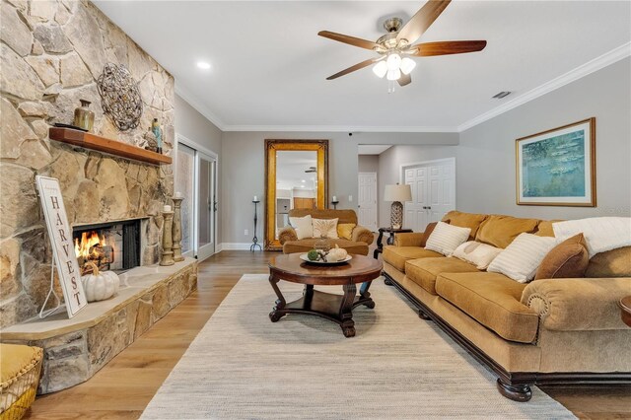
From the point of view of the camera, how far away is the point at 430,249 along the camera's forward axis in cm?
329

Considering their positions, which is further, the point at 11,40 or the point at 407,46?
the point at 407,46

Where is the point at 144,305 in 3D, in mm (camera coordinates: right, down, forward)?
(-1347, 749, 2227)

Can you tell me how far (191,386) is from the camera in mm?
1592

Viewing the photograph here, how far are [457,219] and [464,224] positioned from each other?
7.1 inches

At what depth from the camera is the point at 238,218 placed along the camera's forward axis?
5973mm

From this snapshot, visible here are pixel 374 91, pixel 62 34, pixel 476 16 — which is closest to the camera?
pixel 62 34

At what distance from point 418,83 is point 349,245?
7.70 ft

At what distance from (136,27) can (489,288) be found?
3570 millimetres

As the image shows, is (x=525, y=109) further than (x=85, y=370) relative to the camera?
Yes

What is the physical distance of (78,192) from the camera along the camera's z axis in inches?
82.7

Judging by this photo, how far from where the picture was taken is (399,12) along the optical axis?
90.8 inches

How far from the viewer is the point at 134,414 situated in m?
1.40

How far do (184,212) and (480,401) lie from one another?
409 cm

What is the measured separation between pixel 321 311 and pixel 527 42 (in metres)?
3.27

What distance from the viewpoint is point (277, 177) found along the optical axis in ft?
19.4

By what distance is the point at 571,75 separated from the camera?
136 inches

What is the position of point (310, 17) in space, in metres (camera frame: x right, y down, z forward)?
(-0.05, -1.62, 2.38)

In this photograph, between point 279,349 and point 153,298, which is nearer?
point 279,349

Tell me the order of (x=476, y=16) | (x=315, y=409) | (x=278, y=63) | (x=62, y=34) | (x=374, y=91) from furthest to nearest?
(x=374, y=91) > (x=278, y=63) > (x=476, y=16) > (x=62, y=34) > (x=315, y=409)

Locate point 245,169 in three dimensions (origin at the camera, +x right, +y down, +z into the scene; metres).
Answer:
(-1.46, -0.86, 5.93)

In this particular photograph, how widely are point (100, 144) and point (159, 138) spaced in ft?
3.55

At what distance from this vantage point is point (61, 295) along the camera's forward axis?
6.45 feet
